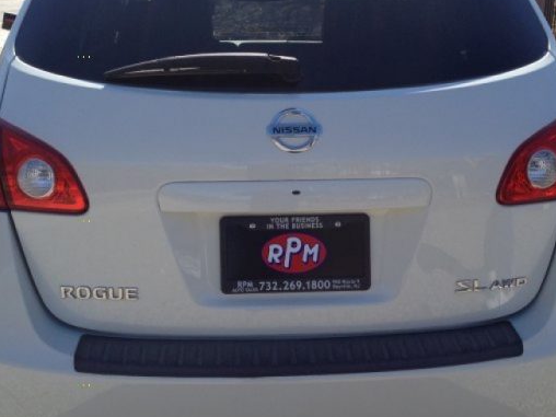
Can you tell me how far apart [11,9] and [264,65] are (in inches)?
1802

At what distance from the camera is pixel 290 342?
240 cm

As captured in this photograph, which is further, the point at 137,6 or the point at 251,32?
the point at 251,32

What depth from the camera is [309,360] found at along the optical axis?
2345 mm

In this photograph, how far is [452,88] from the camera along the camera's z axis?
2.43 metres

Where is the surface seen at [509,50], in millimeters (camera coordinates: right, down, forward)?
(685, -466, 2588)

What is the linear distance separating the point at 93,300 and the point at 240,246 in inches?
16.5

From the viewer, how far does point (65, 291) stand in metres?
2.40

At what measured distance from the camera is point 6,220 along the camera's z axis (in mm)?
2407

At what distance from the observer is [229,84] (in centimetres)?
240

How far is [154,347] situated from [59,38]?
0.95 m

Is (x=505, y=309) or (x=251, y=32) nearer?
(x=505, y=309)

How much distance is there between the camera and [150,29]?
104 inches

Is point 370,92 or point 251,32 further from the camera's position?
point 251,32

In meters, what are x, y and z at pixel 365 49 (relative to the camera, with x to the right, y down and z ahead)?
(0.25, -0.46, 2.53)

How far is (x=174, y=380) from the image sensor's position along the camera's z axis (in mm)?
2294

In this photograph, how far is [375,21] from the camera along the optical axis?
103 inches

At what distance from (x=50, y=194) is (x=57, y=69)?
381 mm

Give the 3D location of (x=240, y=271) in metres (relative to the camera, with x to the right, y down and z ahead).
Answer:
(-0.10, 0.17, 2.38)

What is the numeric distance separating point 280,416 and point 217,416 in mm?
165

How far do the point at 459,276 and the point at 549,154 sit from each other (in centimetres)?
42
